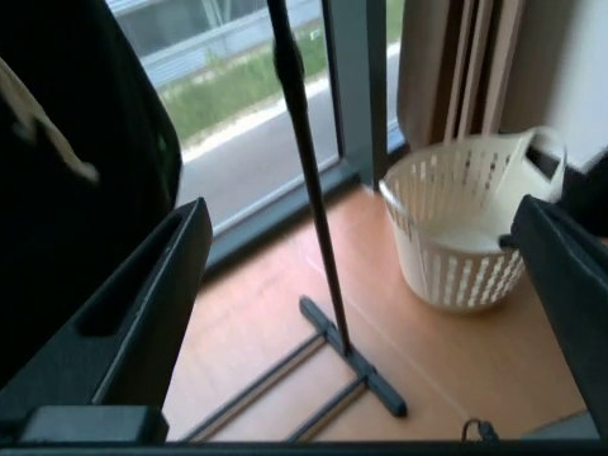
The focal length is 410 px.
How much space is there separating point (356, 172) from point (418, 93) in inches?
13.51

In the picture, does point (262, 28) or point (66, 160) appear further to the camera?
point (262, 28)

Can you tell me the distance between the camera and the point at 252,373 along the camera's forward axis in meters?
1.071

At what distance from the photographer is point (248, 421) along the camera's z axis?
0.992 metres

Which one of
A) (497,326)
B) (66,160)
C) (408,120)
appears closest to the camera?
(66,160)

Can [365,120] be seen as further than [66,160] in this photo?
Yes

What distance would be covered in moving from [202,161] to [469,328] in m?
0.856

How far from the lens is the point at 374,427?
3.076ft

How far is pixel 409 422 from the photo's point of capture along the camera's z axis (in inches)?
36.63

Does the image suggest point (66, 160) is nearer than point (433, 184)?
Yes

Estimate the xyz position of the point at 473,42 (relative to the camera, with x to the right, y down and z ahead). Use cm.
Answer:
(45.9, -50.4, 108.2)

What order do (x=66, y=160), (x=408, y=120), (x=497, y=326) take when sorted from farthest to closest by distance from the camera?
(x=408, y=120) → (x=497, y=326) → (x=66, y=160)

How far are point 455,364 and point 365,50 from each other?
83.3cm

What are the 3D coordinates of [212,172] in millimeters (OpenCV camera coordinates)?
(-261, -159, 1207)

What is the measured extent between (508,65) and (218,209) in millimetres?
936

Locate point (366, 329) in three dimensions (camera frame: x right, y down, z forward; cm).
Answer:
(17.0, 27.4, 110.4)

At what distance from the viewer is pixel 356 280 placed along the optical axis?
1216mm

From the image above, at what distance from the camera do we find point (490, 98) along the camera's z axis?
1.185 meters

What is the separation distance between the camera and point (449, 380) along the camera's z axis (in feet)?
3.217

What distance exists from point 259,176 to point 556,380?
3.249 feet

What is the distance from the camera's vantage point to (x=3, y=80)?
0.338m

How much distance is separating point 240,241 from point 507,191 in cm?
79.9

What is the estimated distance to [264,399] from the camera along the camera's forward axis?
3.350ft
